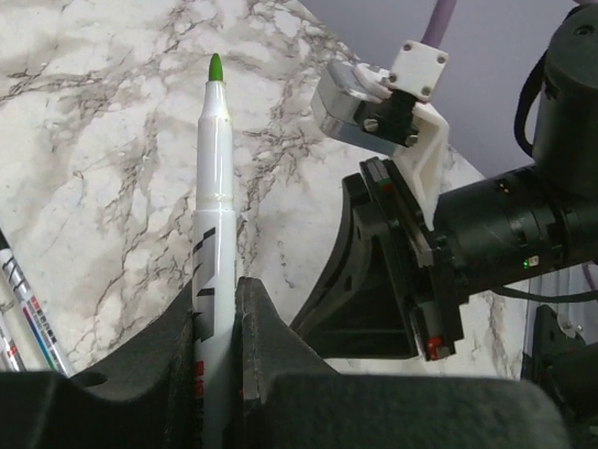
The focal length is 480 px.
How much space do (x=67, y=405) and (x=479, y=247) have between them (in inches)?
9.05

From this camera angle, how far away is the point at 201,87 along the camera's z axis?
17.39 inches

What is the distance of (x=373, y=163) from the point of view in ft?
0.876

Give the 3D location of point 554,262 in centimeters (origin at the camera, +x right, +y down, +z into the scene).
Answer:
(12.4, 1.9, 24.8)

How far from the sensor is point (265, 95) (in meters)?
0.494

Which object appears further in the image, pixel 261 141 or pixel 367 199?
pixel 261 141

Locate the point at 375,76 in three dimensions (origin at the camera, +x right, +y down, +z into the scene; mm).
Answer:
(32, -64, 210)

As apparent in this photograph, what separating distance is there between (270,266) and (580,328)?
0.440 meters

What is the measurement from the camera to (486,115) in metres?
0.695

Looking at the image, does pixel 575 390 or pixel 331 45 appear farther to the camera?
pixel 331 45

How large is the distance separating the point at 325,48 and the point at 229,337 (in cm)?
58.2

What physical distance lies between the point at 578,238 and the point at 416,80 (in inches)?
4.54

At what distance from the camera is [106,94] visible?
1.209ft

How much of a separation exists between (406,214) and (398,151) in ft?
0.115

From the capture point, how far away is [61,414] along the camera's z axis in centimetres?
3.6

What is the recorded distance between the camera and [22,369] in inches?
8.99

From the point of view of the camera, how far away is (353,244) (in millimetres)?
263

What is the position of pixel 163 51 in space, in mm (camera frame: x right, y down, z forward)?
(-128, -163, 436)

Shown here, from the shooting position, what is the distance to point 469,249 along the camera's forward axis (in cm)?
24.2

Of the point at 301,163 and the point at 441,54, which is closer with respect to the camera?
the point at 441,54

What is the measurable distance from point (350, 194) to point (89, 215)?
0.174 meters

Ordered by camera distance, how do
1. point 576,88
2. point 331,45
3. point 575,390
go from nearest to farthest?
1. point 576,88
2. point 575,390
3. point 331,45

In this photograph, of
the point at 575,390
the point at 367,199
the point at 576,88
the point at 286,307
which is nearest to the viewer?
the point at 576,88
